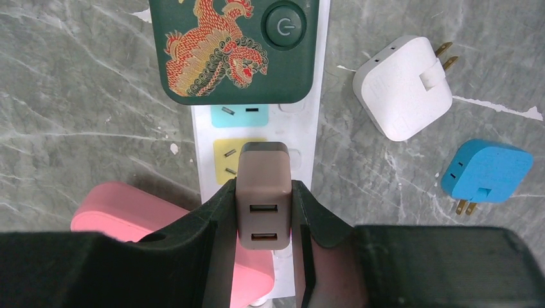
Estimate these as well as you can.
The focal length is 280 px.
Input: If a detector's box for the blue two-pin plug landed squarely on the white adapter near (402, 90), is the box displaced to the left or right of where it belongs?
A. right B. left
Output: B. left
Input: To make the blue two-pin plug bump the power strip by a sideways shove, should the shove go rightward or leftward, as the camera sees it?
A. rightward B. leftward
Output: B. leftward
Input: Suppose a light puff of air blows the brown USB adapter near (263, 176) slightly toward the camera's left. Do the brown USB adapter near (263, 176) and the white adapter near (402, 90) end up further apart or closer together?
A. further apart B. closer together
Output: A. further apart
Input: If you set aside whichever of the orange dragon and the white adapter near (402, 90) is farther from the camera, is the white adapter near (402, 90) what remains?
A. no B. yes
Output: A. no
